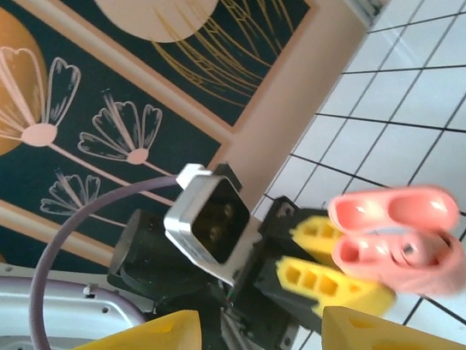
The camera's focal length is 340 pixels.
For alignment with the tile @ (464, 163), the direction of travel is right.
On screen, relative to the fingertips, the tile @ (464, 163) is higher.
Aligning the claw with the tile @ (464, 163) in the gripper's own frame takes 25 cm to the right and 7 cm down.
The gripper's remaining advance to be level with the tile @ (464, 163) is 31 cm.
